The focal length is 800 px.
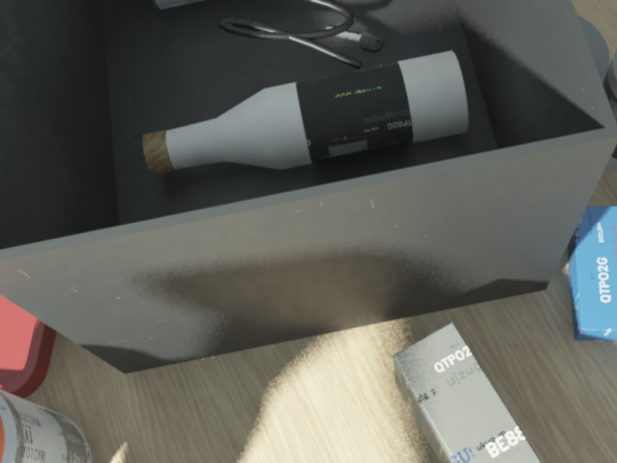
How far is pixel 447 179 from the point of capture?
360mm

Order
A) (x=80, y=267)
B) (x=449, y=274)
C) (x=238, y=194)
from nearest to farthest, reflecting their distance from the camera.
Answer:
(x=80, y=267), (x=449, y=274), (x=238, y=194)

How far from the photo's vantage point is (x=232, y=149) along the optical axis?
1.873 ft

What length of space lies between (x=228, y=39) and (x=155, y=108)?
0.084 metres

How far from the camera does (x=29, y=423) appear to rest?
461 millimetres

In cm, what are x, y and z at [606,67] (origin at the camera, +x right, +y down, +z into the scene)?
(22.9, -12.7, 60.4)

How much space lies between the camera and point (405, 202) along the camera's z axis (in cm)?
37.4

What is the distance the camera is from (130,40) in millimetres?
670

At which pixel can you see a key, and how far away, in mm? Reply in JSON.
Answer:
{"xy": [365, 39], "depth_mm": 638}

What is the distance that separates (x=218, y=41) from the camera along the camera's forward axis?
0.658m

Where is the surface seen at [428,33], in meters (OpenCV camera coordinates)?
(0.096, -0.159, 0.637)

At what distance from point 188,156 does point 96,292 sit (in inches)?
7.25

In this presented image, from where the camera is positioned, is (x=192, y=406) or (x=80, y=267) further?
(x=192, y=406)

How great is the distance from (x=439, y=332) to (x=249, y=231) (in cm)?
14.3

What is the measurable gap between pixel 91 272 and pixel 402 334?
23.9cm

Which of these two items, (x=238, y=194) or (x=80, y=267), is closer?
(x=80, y=267)

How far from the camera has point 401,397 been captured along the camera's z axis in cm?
53.3

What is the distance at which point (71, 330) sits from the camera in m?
0.462
